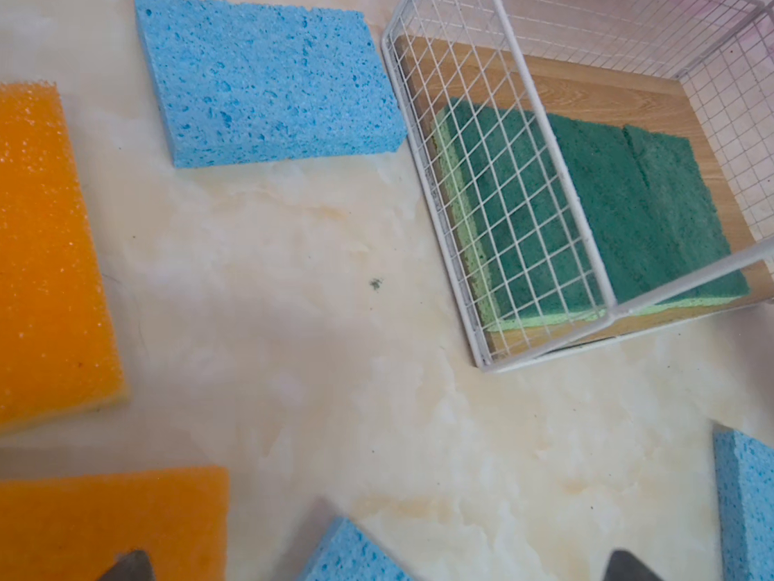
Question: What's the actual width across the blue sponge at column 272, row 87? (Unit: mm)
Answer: ~79 mm

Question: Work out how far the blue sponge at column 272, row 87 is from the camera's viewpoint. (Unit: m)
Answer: ~0.223 m

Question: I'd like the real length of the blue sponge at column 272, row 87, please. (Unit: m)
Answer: ~0.118 m

